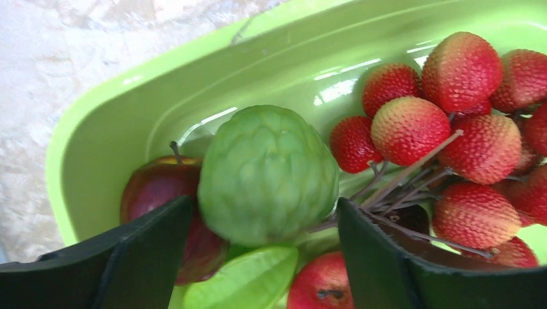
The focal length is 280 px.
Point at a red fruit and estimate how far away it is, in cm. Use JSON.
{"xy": [462, 73], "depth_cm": 13.3}
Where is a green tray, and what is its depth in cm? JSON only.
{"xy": [289, 59], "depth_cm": 17.0}
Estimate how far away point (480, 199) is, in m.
0.142
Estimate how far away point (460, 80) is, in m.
0.134
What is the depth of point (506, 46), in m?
0.181
